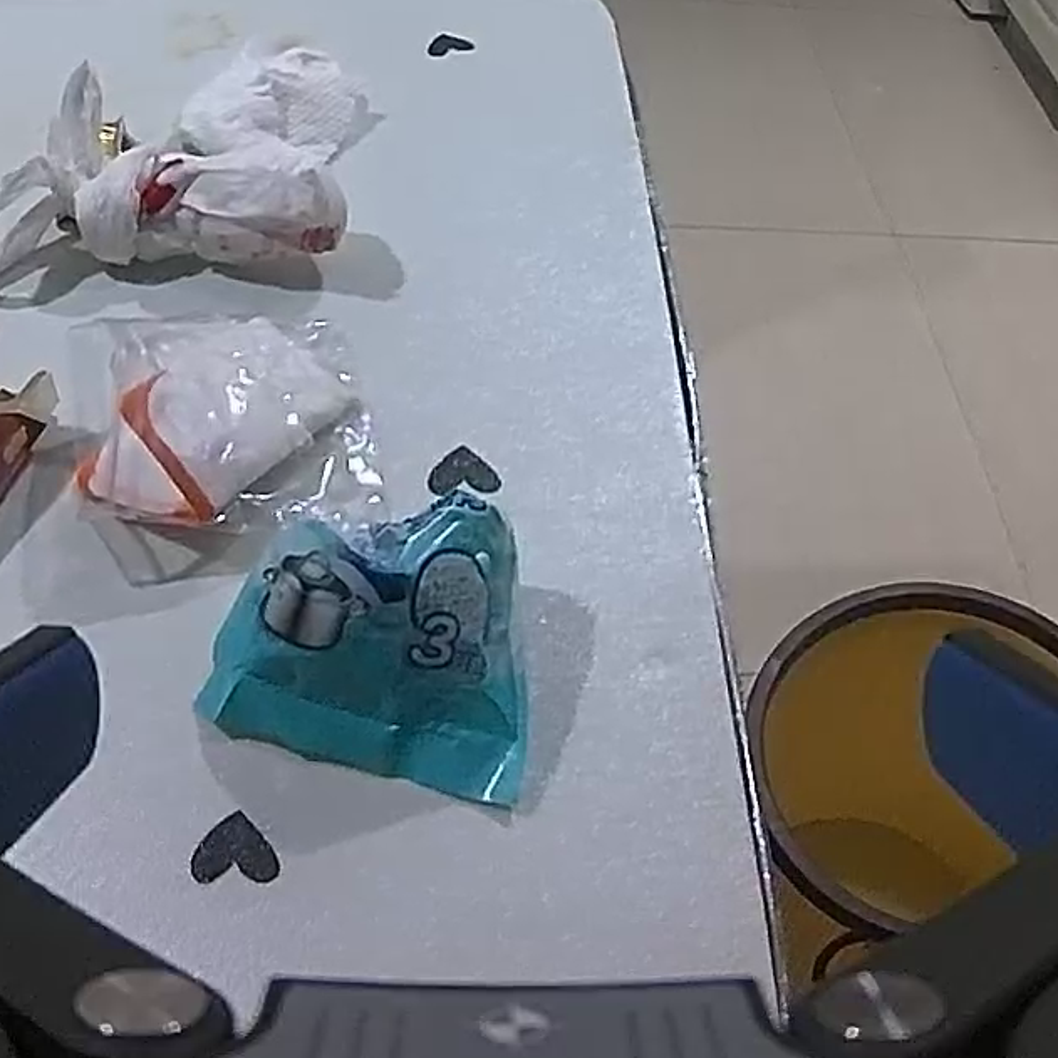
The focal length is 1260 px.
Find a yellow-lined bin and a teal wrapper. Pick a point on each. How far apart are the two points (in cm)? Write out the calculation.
Yellow-lined bin: pixel (850, 820), depth ~ 84.0 cm
Teal wrapper: pixel (373, 636), depth ~ 36.3 cm
Offset across the image ~ 38.5 cm
Depth offset = 84.0 - 36.3 = 47.7 cm
Total distance = sqrt(offset across the image**2 + depth offset**2) = sqrt(38.5**2 + 47.7**2) = 61.3 cm
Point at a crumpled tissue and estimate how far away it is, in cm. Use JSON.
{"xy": [289, 91], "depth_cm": 62.2}
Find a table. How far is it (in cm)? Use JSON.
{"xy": [549, 166], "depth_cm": 62.6}
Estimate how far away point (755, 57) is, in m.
2.26
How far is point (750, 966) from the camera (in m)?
0.33
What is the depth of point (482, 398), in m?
0.50
